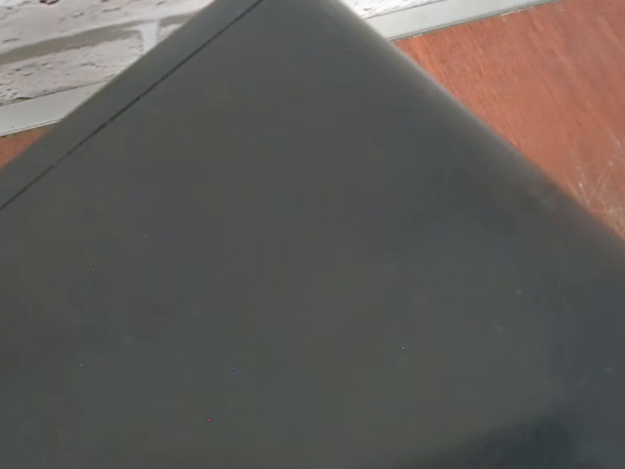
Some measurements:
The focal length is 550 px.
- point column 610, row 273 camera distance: 0.145 m
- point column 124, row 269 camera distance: 0.122 m
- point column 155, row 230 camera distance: 0.130 m
